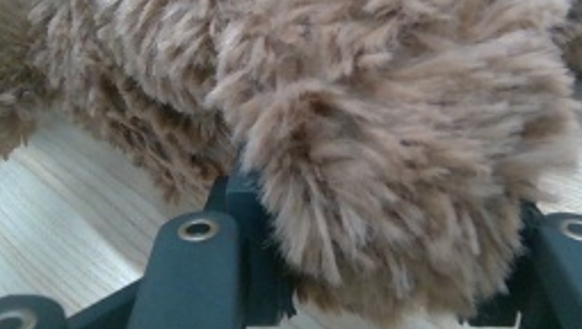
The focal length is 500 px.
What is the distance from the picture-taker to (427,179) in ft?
0.219

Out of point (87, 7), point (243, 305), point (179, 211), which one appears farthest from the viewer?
point (179, 211)

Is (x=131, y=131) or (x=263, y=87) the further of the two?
(x=131, y=131)

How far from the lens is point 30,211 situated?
0.238m

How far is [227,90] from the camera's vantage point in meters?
0.077

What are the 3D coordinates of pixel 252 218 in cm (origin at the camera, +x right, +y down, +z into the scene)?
(-0.6, 0.8, 7.9)

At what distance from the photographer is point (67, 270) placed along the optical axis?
0.202 metres

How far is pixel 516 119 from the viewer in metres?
0.068

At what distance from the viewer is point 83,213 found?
22.4cm

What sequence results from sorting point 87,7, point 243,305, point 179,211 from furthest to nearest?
point 179,211 → point 87,7 → point 243,305

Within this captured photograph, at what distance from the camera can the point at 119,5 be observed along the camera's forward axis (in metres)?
0.096

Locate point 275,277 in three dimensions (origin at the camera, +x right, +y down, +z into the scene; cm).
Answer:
(-0.2, 1.8, 8.1)

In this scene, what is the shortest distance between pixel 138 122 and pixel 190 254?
0.204 ft

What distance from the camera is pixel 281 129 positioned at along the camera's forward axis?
0.072 metres

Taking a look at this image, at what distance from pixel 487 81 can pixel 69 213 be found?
20.6 cm

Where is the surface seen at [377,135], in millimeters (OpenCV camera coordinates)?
(12, -4, 68)

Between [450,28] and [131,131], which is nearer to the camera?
[450,28]

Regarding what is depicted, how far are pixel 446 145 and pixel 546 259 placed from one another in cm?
2.1

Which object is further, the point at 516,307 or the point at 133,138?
the point at 133,138

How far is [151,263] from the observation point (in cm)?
6.7

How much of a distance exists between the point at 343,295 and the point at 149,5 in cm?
6.1

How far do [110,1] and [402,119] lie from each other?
0.064m

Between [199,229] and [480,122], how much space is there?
4.3 cm
